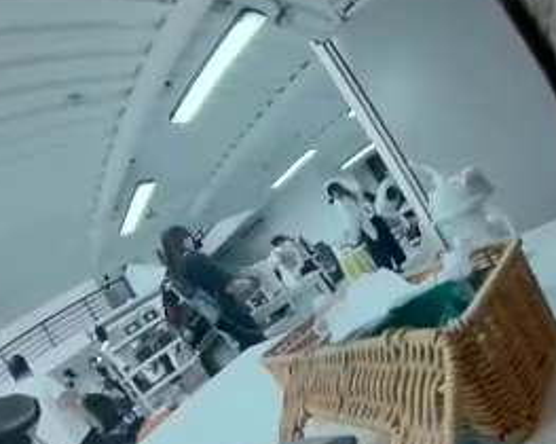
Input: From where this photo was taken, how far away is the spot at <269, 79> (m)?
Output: 3.925 meters.
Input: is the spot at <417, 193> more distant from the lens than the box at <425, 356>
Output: Yes.
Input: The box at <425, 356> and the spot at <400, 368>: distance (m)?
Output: 0.018 meters.
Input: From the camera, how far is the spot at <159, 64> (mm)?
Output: 2563 millimeters.
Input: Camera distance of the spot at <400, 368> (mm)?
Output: 141 millimeters.
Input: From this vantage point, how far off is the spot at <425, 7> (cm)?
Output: 80.0 centimeters.
